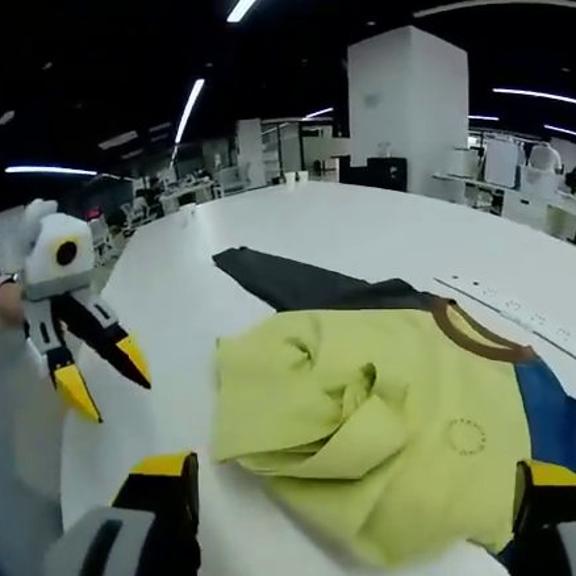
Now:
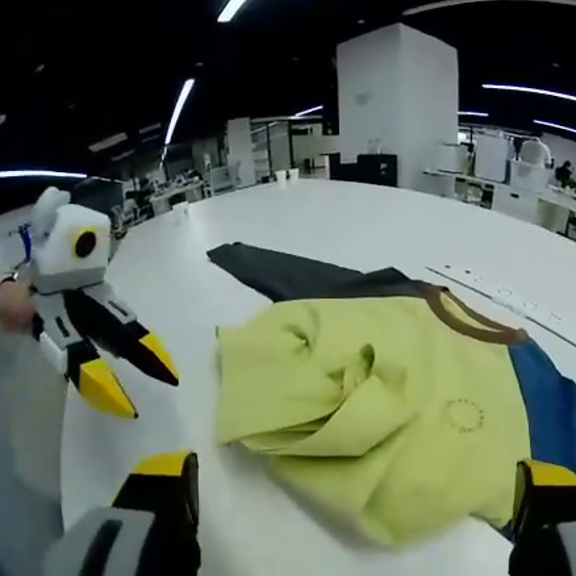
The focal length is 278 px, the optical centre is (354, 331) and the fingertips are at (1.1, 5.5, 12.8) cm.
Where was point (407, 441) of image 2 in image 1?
[405, 463]
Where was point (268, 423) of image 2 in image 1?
[266, 444]
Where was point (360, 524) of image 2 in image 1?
[355, 547]
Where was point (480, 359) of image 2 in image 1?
[485, 377]
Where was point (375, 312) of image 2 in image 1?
[379, 325]
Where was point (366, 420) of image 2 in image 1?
[365, 441]
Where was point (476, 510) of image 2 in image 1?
[473, 536]
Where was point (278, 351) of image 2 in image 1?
[277, 366]
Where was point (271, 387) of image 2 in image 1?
[270, 404]
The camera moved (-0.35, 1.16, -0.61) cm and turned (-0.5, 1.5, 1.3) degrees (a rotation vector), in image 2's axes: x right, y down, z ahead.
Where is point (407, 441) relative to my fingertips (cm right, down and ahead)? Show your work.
Same point in image 1: (405, 463)
Lens distortion: too large to triangulate
Depth ≈ 18.3 cm
Right of the camera ≈ 3.7 cm
Down from the camera ≈ 7.7 cm
From the fingertips = (right, down, depth) - fingertips = (3.7, 7.7, 18.3) - (1.1, 5.5, 12.8) = (2.6, 2.2, 5.5) cm
Would the fingertips close on that exact spot? no
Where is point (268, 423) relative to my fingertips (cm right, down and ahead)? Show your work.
Same point in image 1: (266, 444)
Lens distortion: too large to triangulate
Depth ≈ 16.8 cm
Right of the camera ≈ -5.6 cm
Down from the camera ≈ 6.0 cm
From the fingertips = (right, down, depth) - fingertips = (-5.6, 6.0, 16.8) - (1.1, 5.5, 12.8) = (-6.7, 0.5, 4.0) cm
Would the fingertips close on that exact spot? no
